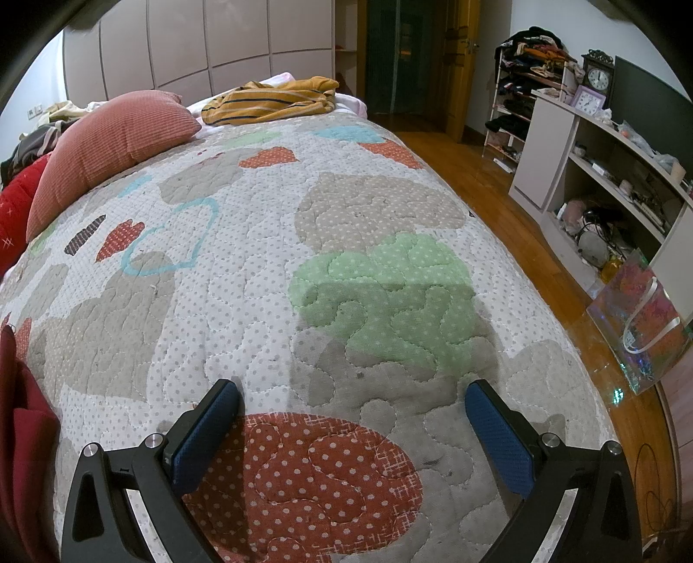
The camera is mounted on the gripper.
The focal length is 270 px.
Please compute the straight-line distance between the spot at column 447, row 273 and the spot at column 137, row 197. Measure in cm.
33.9
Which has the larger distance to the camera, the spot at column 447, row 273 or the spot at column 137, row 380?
spot at column 447, row 273
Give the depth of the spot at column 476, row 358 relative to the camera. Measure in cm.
11.0
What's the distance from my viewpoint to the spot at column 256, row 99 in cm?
37.3
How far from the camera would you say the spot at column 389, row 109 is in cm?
228.0
